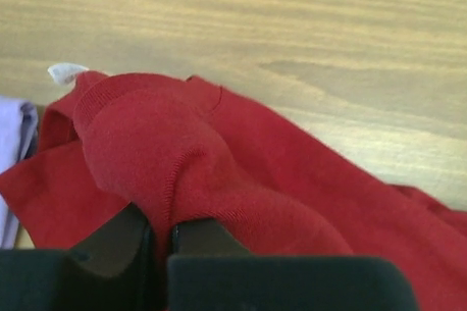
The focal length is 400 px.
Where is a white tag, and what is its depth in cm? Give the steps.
Location: (62, 72)
Opposite edges: (53, 78), (79, 65)
Apparent size = √((79 - 53)² + (78 - 65)²) = 29 px
Real size ≈ 2.1 cm
Depth = focal length · real size / apparent size = 400 · 2.1 / 29 = 29.0 cm
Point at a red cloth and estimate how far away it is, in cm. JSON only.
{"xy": [189, 149], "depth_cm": 12.4}
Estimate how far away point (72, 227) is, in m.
0.269
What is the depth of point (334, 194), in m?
0.280
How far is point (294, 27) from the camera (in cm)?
29.3
